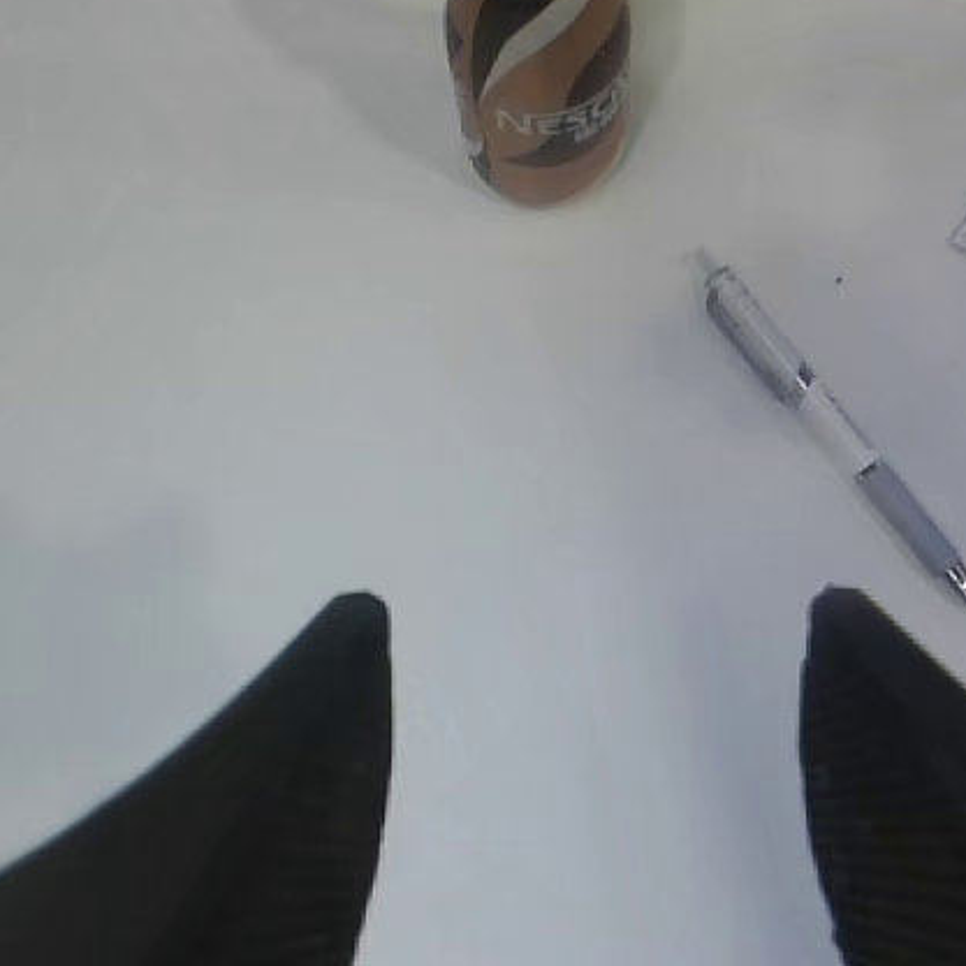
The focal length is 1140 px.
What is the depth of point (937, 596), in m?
0.364
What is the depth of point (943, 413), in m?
0.383
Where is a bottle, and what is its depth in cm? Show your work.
Position in the image: (536, 5)
Edges: (445, 28), (628, 28)
Apparent size = 628 - 445 = 183 px
Actual size ≈ 5.3 cm
Depth = focal length * actual size / apparent size = 1140 * 5.3 / 183 = 33.0 cm
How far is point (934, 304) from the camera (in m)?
0.395
